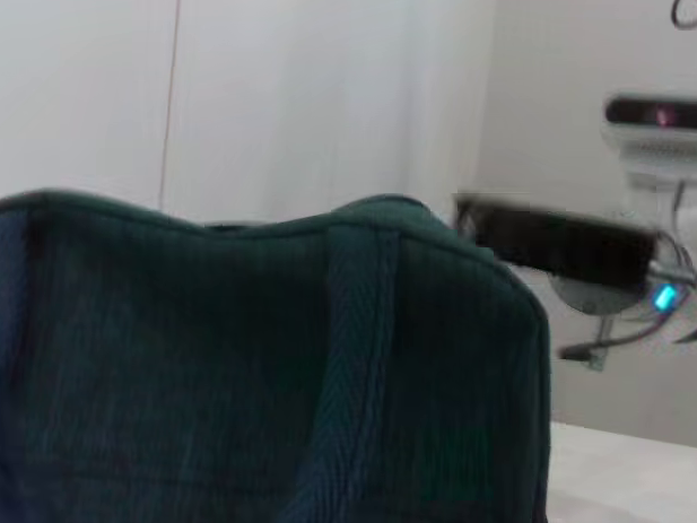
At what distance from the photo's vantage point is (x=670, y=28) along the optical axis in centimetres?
154.4

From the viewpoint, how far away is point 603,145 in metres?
1.593

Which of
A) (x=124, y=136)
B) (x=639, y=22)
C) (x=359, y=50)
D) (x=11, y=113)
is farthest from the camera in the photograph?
(x=639, y=22)

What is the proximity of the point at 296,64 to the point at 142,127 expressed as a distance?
0.940 feet

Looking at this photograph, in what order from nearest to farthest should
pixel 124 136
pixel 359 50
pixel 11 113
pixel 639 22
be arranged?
pixel 11 113 → pixel 124 136 → pixel 359 50 → pixel 639 22

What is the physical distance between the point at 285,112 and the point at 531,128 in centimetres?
96.1

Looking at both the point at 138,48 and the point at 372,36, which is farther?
the point at 372,36

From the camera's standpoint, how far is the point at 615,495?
0.587 m

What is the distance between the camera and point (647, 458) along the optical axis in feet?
2.322

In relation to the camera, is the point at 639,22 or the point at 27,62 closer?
the point at 27,62

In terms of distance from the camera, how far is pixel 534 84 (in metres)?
1.648

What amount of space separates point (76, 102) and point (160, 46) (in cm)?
11.7

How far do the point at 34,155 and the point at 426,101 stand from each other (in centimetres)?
87.6

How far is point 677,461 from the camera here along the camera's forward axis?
0.709 m

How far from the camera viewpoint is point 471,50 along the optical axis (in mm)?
1519

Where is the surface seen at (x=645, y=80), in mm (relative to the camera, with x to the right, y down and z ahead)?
(662, -404, 1562)

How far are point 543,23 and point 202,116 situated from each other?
1190 mm

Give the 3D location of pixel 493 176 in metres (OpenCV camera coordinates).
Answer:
(0.351, -0.206, 1.681)

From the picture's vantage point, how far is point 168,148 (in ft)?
2.183

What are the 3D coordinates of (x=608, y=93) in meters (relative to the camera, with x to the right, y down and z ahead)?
(0.591, -0.383, 1.590)

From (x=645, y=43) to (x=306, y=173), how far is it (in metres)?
1.037

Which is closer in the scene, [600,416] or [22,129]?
[22,129]

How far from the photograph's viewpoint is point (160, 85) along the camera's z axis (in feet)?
2.127
